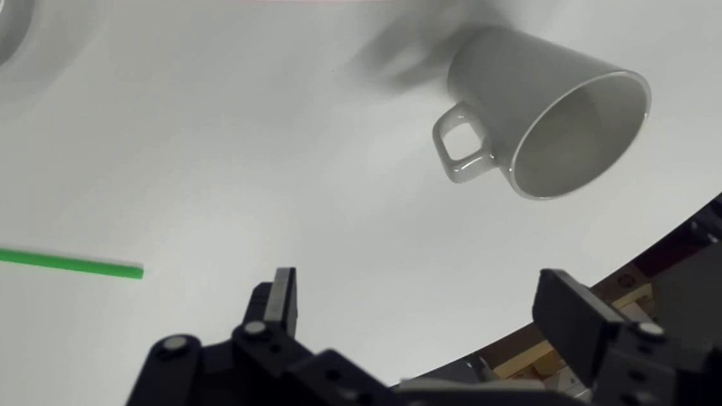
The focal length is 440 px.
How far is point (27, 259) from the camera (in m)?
0.336
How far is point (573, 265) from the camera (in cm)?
57.1
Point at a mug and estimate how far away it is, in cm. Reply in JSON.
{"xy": [556, 94], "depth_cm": 23.6}
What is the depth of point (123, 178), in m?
0.314
